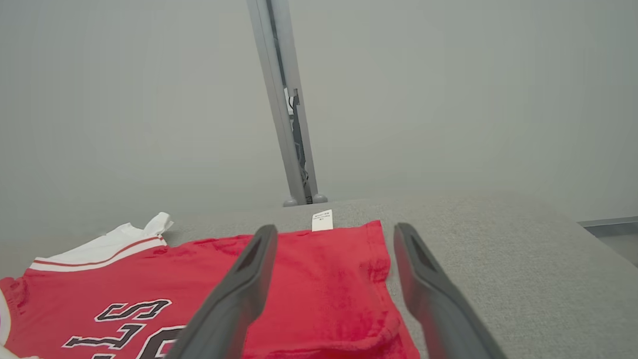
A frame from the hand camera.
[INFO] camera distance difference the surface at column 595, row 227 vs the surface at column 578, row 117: 13 centimeters
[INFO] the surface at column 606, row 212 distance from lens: 70 centimeters
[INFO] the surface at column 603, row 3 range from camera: 54 centimeters
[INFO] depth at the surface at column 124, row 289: 30 centimeters
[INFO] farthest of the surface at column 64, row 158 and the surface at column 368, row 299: The surface at column 64, row 158
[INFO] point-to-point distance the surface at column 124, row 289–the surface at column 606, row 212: 103 centimeters
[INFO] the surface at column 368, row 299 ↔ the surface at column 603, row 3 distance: 75 centimeters
